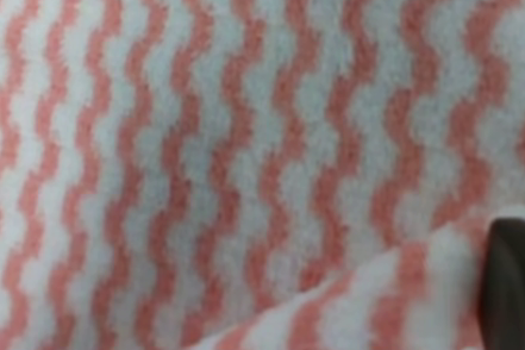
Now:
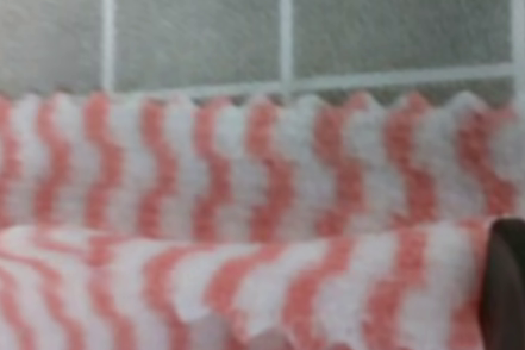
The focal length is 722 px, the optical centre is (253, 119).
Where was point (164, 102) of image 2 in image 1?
out of view
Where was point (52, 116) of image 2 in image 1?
out of view
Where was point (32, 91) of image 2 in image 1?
out of view
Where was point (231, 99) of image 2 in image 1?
out of view
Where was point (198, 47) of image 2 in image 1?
out of view
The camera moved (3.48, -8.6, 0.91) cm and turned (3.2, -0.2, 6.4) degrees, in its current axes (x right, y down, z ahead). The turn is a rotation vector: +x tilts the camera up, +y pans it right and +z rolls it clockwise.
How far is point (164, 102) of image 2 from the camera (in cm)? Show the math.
In image 1: out of view, so can't triangulate
Estimated depth ~ 17.0 cm
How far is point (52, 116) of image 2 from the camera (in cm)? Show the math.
In image 1: out of view, so can't triangulate
Estimated depth ~ 18.2 cm
